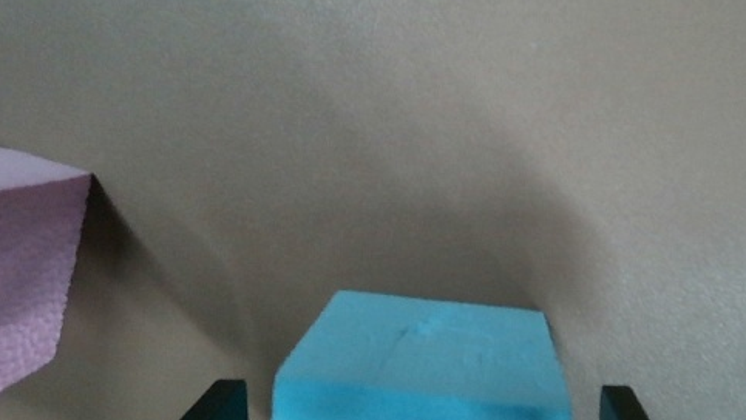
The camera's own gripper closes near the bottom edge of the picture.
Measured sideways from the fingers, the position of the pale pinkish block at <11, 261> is 10.4 centimeters left.
